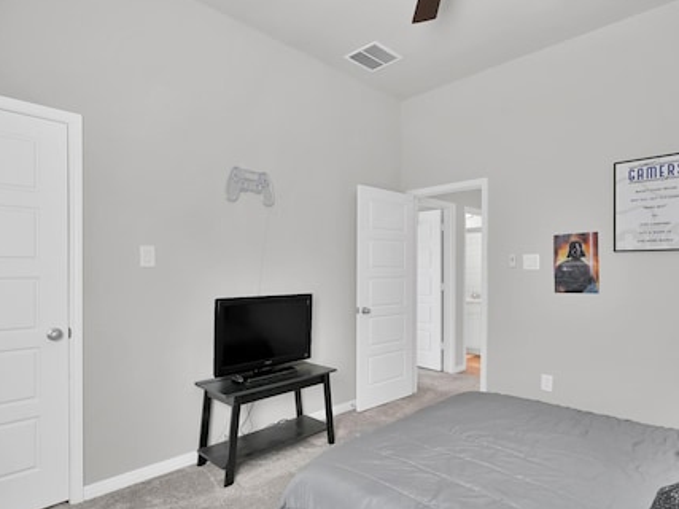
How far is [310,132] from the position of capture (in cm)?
382

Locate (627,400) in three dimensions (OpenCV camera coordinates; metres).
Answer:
(2.10, 1.07, 3.11)

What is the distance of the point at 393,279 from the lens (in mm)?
4307

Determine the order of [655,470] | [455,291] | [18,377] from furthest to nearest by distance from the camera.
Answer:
[455,291] > [18,377] > [655,470]

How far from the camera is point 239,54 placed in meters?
3.35

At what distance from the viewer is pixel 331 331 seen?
3918 mm

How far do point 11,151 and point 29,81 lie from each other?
1.30 ft

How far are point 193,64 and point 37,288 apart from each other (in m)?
1.74

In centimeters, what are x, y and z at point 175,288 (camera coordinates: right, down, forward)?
(-108, 23, 291)

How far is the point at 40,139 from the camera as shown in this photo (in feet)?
7.91

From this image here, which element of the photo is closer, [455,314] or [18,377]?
[18,377]

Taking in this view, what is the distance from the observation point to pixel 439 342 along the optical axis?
5.48 metres

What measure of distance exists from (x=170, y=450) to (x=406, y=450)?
6.09 ft

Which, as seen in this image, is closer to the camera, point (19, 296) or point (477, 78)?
point (19, 296)

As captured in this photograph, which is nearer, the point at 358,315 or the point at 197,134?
the point at 197,134

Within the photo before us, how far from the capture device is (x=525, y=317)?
12.1ft

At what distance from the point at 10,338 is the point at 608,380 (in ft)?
12.7

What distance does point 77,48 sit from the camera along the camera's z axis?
2573mm

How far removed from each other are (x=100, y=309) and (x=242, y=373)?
3.21 feet

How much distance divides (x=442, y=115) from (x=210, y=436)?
351 cm

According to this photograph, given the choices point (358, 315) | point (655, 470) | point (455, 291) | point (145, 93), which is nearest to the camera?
point (655, 470)

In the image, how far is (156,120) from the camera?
9.42 feet

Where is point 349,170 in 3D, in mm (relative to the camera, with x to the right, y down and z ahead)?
(91, -769, 4143)
